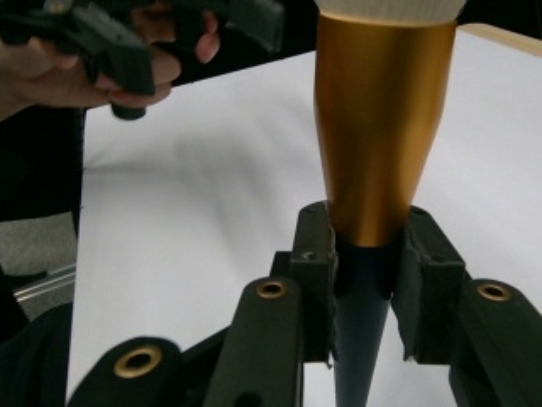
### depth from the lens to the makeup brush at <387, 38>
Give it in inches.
Roughly 2.2 in from the viewpoint.

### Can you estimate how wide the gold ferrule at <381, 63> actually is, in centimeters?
I'd say 2.1 cm.

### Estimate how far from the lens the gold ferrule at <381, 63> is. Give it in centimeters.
Somewhere near 5.7 cm.

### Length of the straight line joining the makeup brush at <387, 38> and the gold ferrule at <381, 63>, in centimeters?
Best guess: 0.4 cm.

